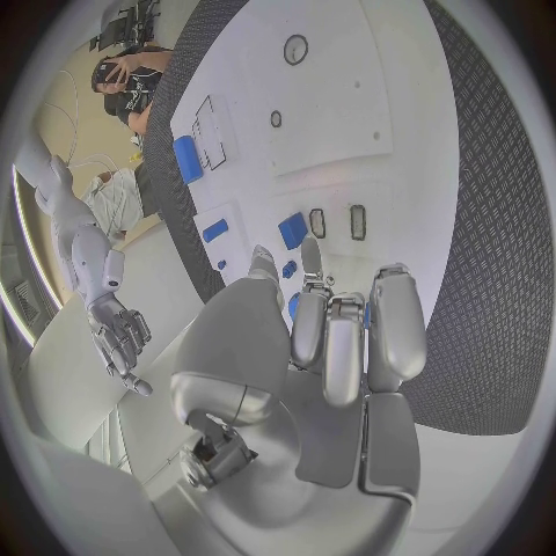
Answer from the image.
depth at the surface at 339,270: 15 cm
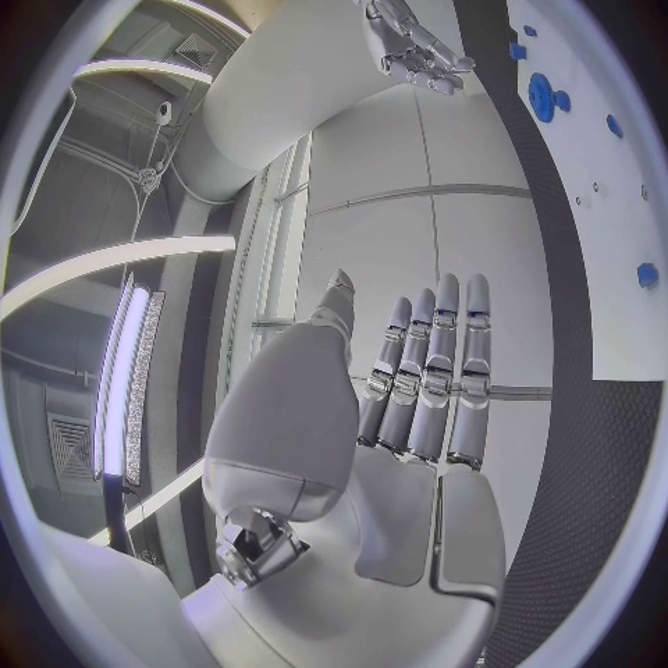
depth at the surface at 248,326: 179 cm
